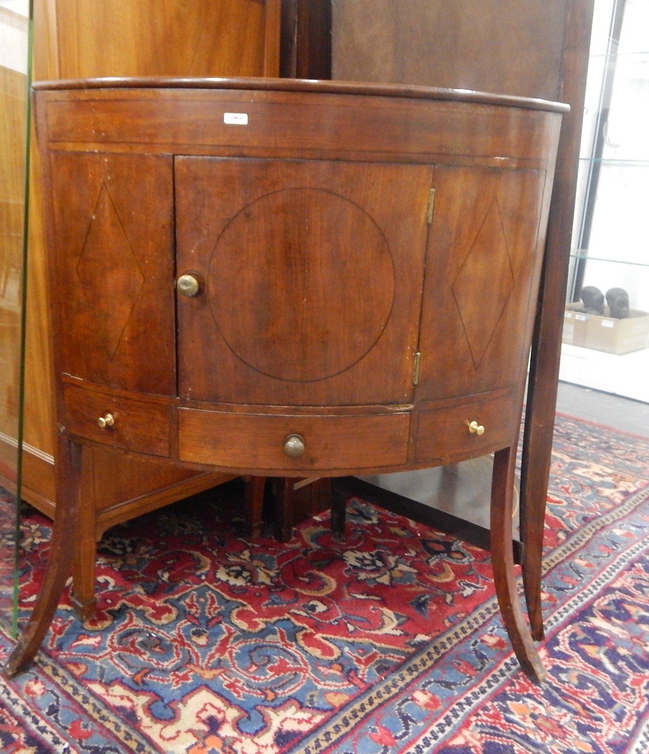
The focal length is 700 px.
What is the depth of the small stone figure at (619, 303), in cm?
315.0
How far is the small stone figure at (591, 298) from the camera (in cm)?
322.7
